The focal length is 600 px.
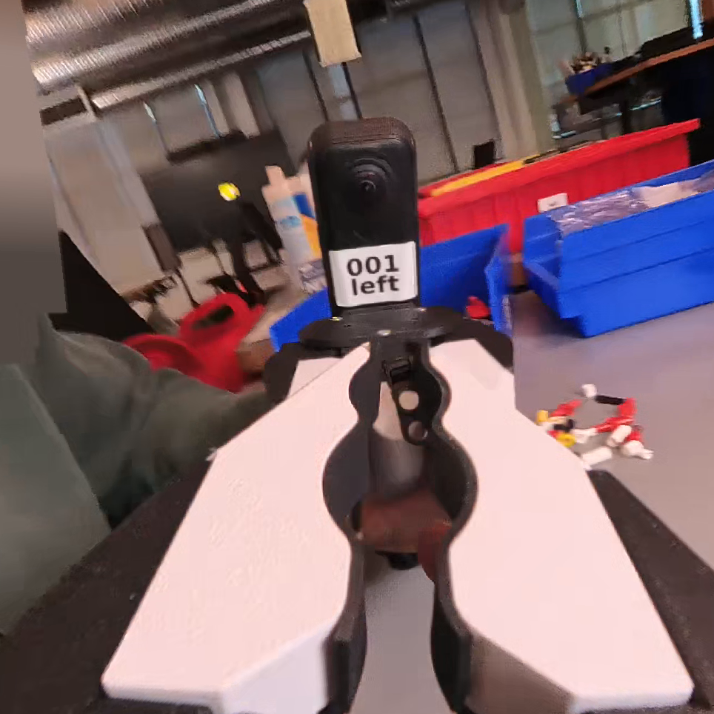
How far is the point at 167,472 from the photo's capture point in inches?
15.65

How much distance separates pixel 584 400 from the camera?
17.15 inches

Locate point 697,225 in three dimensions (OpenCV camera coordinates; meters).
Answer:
(0.299, -0.110, 0.510)

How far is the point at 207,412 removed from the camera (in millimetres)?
412

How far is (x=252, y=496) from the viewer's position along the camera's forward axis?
89 mm

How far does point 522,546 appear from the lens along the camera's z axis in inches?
3.03

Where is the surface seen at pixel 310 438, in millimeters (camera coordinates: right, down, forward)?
(-7, 15, 101)

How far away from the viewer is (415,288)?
28.7 centimetres

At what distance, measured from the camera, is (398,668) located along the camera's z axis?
246 mm

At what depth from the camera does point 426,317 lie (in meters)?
0.27

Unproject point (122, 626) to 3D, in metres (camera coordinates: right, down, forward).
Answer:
(-0.027, 0.032, 0.069)

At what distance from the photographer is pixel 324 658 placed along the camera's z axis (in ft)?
0.22
